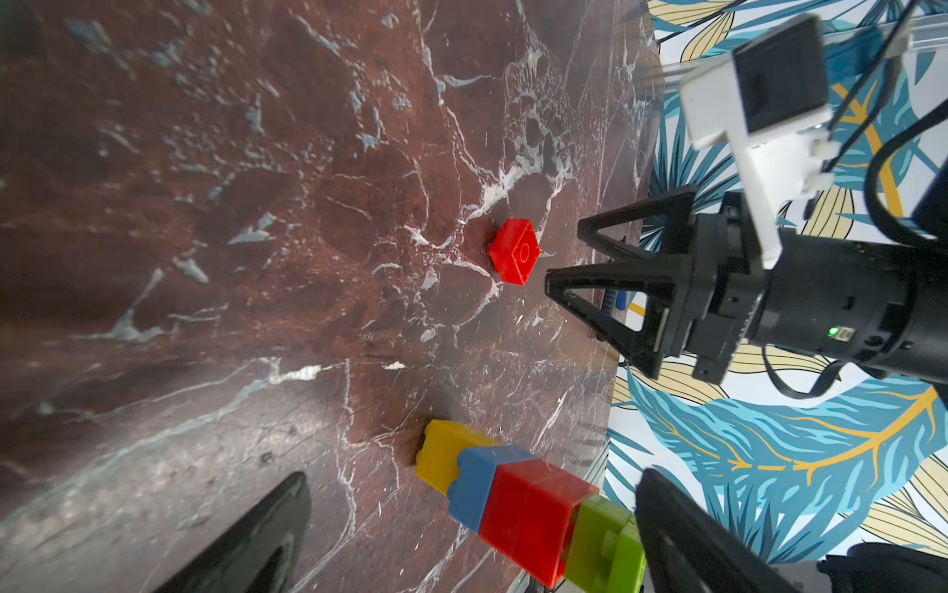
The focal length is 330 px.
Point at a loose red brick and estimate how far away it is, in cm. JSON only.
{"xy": [515, 250], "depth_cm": 22.8}
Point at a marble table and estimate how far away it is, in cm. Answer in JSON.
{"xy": [257, 205], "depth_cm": 11.7}
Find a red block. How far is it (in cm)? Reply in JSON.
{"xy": [512, 503], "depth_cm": 15.6}
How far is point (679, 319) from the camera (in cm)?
16.2
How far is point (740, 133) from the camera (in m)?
0.14
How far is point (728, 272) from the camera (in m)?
0.16
